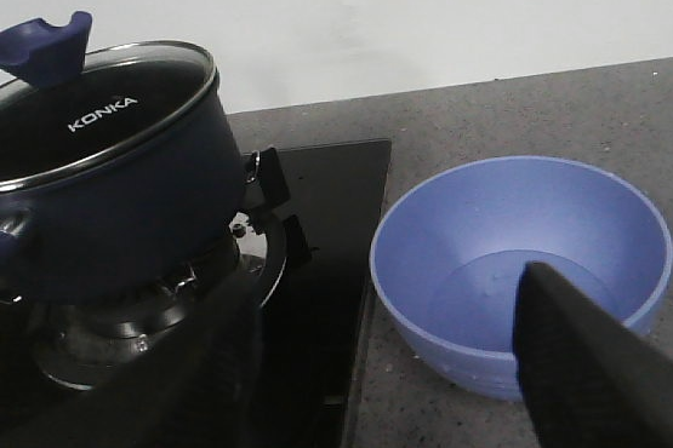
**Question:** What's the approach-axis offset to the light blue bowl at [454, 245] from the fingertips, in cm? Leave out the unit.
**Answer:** 23.8

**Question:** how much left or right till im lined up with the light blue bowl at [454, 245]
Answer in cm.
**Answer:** 4.3 to the right

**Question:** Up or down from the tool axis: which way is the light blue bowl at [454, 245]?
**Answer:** down

